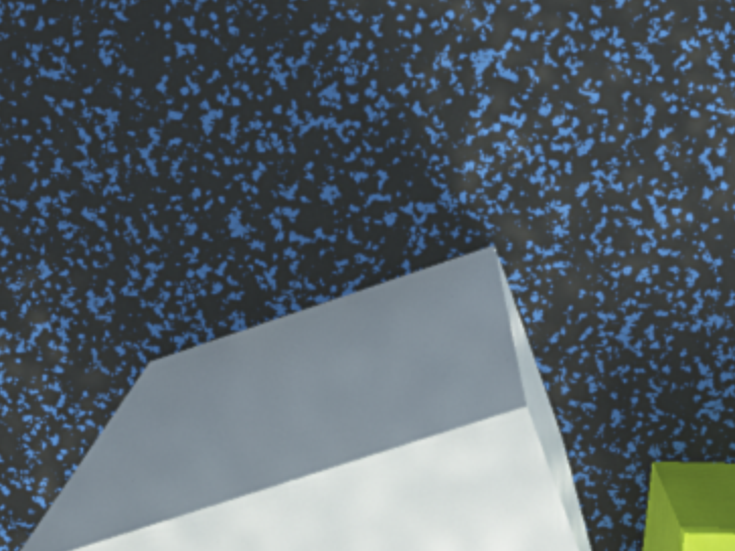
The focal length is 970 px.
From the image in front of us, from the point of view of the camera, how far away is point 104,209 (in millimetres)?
204

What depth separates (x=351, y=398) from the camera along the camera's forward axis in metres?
0.155

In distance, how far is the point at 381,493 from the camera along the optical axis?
0.444ft

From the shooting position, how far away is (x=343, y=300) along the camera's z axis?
0.668 ft

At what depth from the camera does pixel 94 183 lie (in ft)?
0.663

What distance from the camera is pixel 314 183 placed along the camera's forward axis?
7.83 inches

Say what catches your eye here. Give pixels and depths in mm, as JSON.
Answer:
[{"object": "block", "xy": [324, 535], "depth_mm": 138}]

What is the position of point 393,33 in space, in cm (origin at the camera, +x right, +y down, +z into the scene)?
(0.5, -4.7, 18.8)

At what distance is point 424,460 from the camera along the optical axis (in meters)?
0.133

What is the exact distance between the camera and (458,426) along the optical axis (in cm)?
13.2
